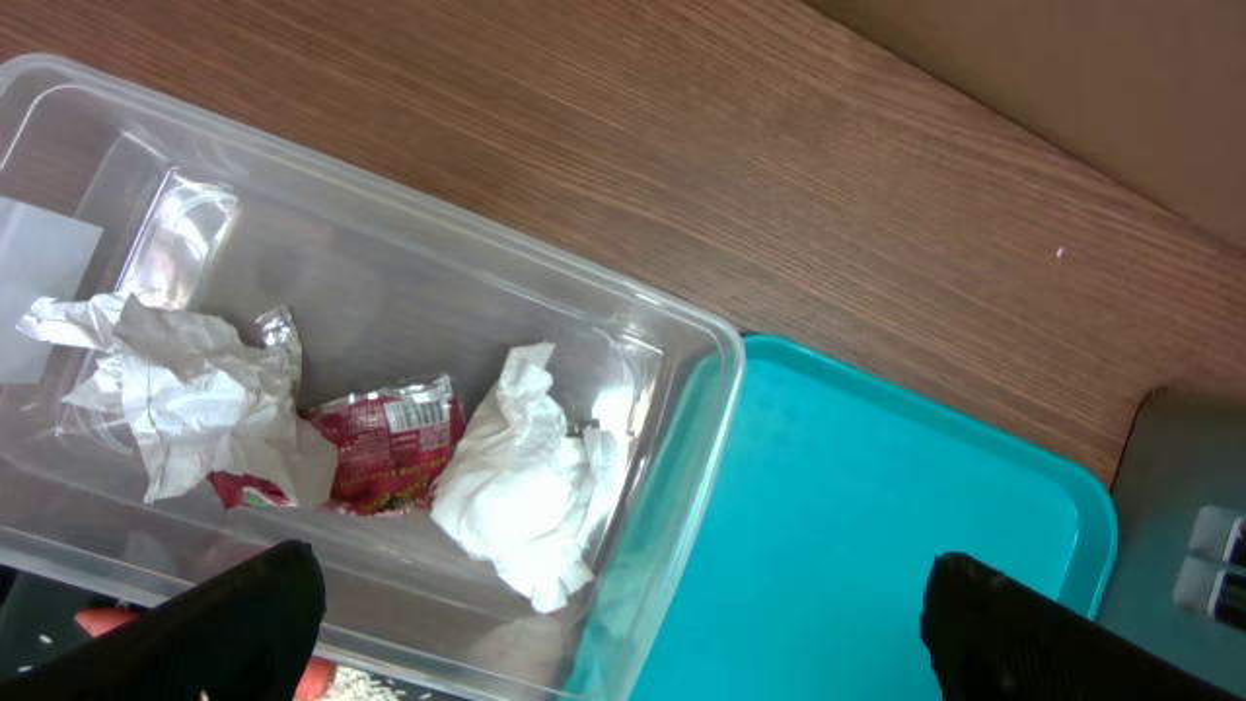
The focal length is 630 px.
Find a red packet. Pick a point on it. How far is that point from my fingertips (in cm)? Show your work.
Where the fingertips would meet: at (618, 576), depth ≈ 9.5 cm
Red packet: at (380, 446), depth ≈ 33.6 cm
Ahead = object depth − fingertip depth = 33.6 − 9.5 = 24.1 cm
Right of the fingertips ≈ -12.9 cm
Down from the fingertips ≈ 1.7 cm
Distance = √(ahead² + right² + down²) = √(24.1² + (-12.9)² + 1.7²) = 27.4 cm
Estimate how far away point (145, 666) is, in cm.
6.2
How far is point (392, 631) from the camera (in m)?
0.31
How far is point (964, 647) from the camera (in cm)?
8.5
